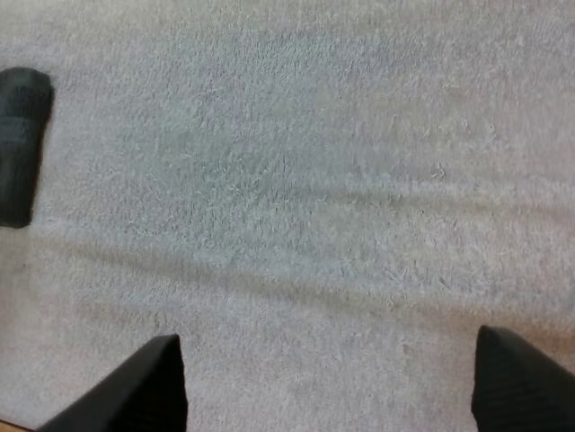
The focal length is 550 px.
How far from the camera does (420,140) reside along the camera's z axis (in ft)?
1.277

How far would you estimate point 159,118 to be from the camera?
500mm

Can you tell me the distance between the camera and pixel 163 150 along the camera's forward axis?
0.487 metres

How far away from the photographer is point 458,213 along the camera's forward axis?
365mm

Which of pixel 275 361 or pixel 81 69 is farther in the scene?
pixel 81 69

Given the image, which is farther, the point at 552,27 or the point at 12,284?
the point at 12,284

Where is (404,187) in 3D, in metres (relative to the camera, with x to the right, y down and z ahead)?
(0.078, -0.026, 0.384)

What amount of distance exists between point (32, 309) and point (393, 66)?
1.233 ft

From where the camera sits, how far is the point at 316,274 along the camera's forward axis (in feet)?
1.298

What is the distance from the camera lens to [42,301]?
1.620 ft

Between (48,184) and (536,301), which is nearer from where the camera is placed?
(536,301)

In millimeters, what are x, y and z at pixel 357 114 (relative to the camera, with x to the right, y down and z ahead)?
(48, -83, 417)

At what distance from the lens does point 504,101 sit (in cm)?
37.3

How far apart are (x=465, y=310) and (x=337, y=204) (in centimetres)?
11.7

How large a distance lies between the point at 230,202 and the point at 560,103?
247 millimetres

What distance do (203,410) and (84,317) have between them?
0.142 metres

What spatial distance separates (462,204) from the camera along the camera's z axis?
1.197 feet

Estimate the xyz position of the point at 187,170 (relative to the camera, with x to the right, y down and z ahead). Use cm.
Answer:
(-9.2, -4.6, 47.1)

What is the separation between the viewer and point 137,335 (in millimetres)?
445

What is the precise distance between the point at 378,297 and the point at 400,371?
50 millimetres

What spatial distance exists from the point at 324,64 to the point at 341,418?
269mm
